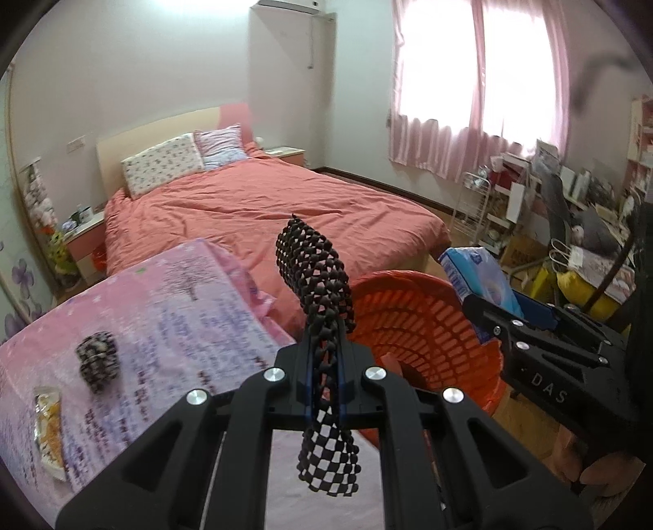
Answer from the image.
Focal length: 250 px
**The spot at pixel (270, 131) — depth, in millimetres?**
2387 millimetres.

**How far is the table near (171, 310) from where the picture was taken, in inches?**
12.1 inches.

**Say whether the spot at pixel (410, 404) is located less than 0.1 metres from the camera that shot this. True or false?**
True.

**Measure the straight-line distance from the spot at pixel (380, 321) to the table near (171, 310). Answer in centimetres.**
34.9 centimetres.

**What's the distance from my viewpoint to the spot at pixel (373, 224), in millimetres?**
1033 millimetres.

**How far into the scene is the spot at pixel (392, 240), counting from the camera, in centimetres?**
93.9 centimetres.

